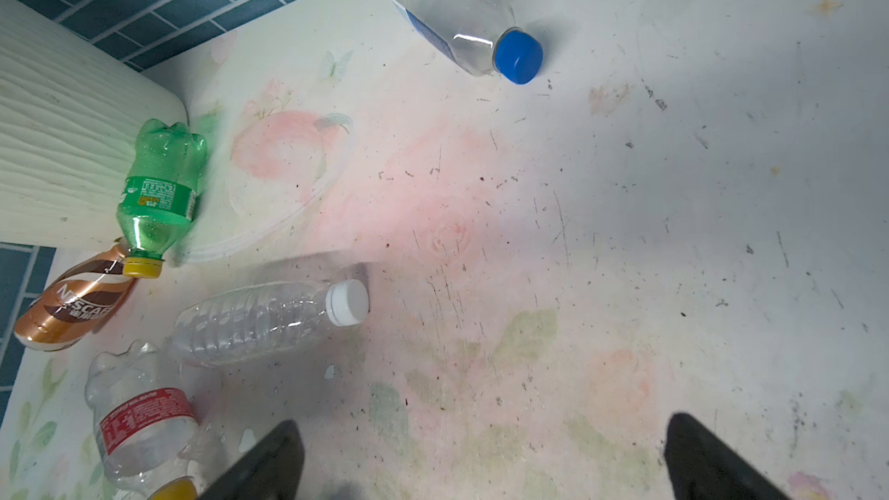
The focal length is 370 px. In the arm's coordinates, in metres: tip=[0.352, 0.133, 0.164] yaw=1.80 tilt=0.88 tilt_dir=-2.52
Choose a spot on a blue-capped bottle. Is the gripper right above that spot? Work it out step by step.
Blue-capped bottle: pixel (456, 12)
Where the gripper would land: (581, 391)
Error right in the picture ≈ -0.056 m
Error up in the picture ≈ 0.243 m
Picture right, in the arm's axes = (cos(yaw), sin(yaw)) = (cos(1.80), sin(1.80)) = (-0.227, 0.974)
Picture up, in the arm's axes = (-sin(yaw), cos(yaw)) = (-0.974, -0.227)
Move = error right · picture right + error up · picture up = -0.056 · (-0.227, 0.974) + 0.243 · (-0.974, -0.227) = (-0.224, -0.110) m
New position = tip + move = (0.352, 0.133) + (-0.224, -0.110) = (0.128, 0.023) m
Length of the move = √((-0.224)² + (-0.110)²) = 0.250 m
Lined up (within 0.02 m)? 0.250 ≥ 0.02, so no
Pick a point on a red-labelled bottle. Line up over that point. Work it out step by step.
Red-labelled bottle: pixel (142, 433)
Where the gripper would land: (581, 391)
Error right in the picture ≈ -0.343 m
Error up in the picture ≈ -0.033 m
Picture right, in the arm's axes = (cos(yaw), sin(yaw)) = (cos(1.80), sin(1.80)) = (-0.227, 0.974)
Picture up, in the arm's axes = (-sin(yaw), cos(yaw)) = (-0.974, -0.227)
Move = error right · picture right + error up · picture up = -0.343 · (-0.227, 0.974) + (-0.033) · (-0.974, -0.227) = (0.110, -0.327) m
New position = tip + move = (0.352, 0.133) + (0.110, -0.327) = (0.462, -0.194) m
Length of the move = √(0.110² + (-0.327)²) = 0.345 m
Lined up before the move (within 0.02 m)? 0.345 ≥ 0.02, so no
